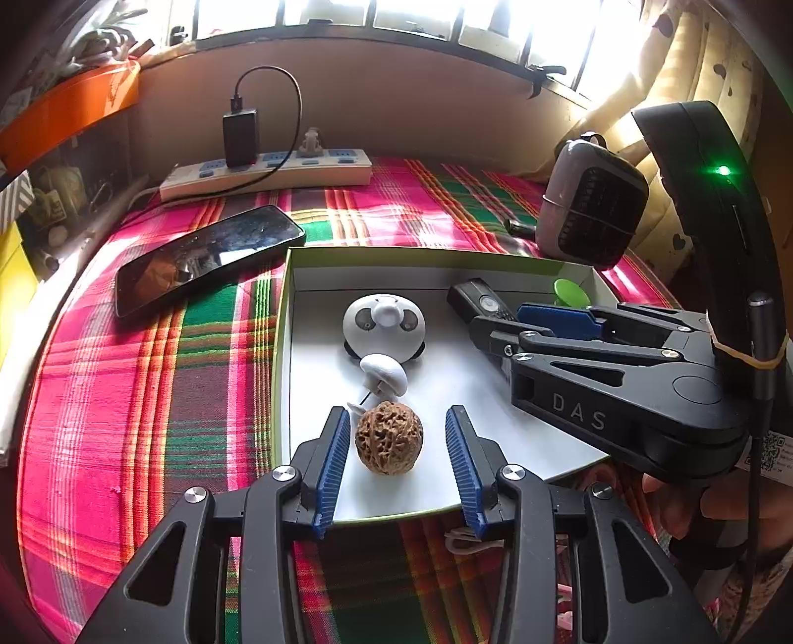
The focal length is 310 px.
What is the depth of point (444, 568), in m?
0.10
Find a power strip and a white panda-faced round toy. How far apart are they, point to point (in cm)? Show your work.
Power strip: at (334, 166), depth: about 29.4 cm
White panda-faced round toy: at (381, 323), depth: about 15.9 cm
Gap across the image: about 19.0 cm
Depth gap = 29.4 - 15.9 = 13.5 cm
Distance = sqrt(gap across the image^2 + depth gap^2) = sqrt(19.0^2 + 13.5^2) = 23.3 cm
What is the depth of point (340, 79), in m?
0.33
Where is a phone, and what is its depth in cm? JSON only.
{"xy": [204, 258], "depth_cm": 18.8}
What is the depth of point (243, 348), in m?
0.16
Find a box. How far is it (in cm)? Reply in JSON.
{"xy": [315, 376], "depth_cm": 15.4}
